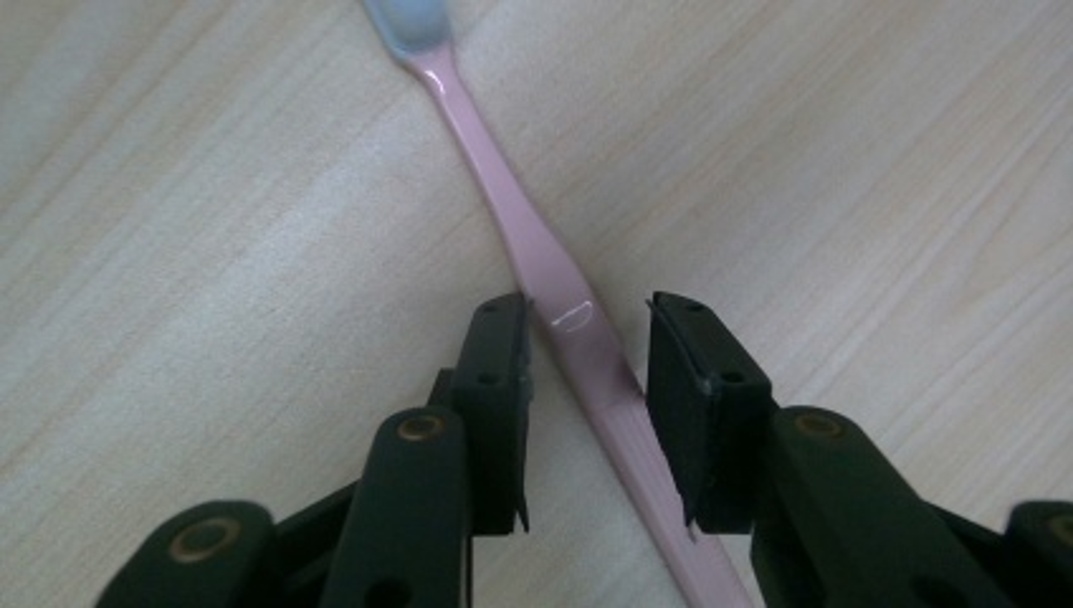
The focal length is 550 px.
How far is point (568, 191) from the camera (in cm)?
11.1
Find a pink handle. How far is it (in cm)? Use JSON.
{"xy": [545, 254], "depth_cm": 11.1}
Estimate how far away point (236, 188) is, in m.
0.10
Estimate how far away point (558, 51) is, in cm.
10.8
